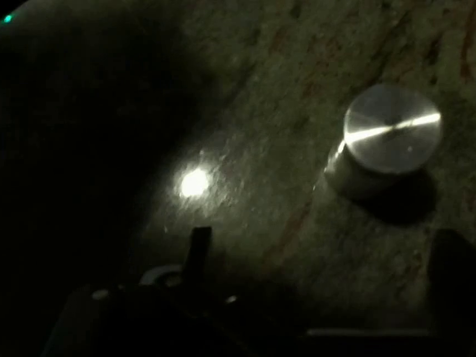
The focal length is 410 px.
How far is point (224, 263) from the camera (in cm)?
27.1
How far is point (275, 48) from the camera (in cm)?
28.7
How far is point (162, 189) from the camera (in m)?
0.281
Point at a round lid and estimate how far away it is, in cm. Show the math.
Pixel: (391, 119)
Edges: (378, 172), (405, 89)
Size in pixels = √((405 - 378)² + (172 - 89)²) = 87 px
True size ≈ 3.9 cm
Distance from the camera = focal length · true size / size in pixels = 410 · 3.9 / 87 = 18.4 cm
